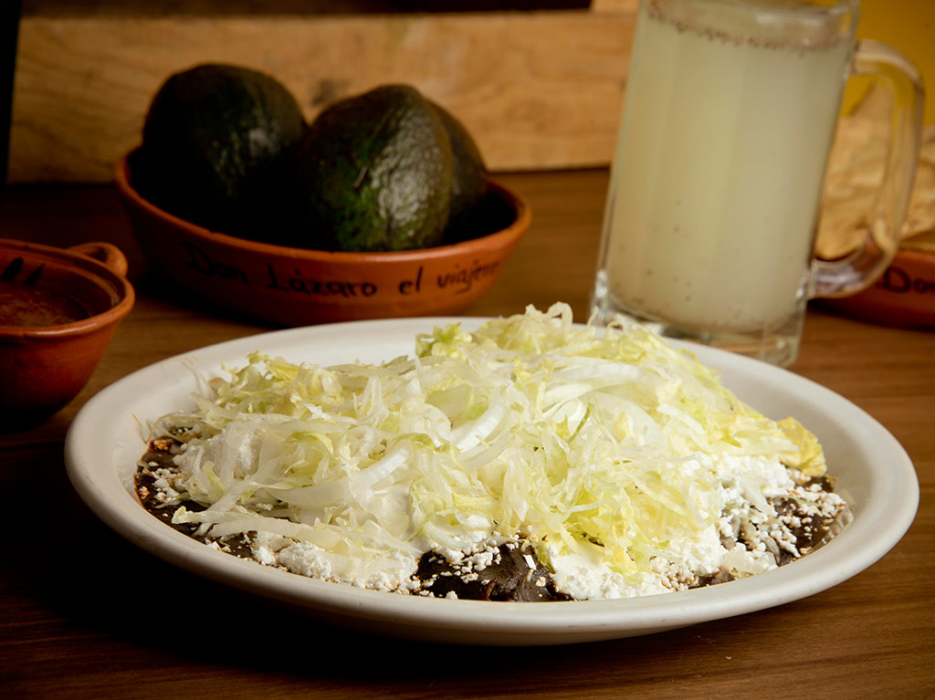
Q1. I'd like to know the width of the avocado at (218, 145). (Unit: inches) Number only.
A1. 2.9

Q2. Not the pixel distance, the real one: how far is the avocado at (218, 145) from the clay bowl at (319, 271), in inches? Number only.
A2. 3.0

Q3. Can u tell how long the shredded lettuce is
(Unit: inches) Number only.
A3. 8.6

Q4. what depth is the avocado at (218, 145) at
(Unit: inches) Number only.
A4. 29.2

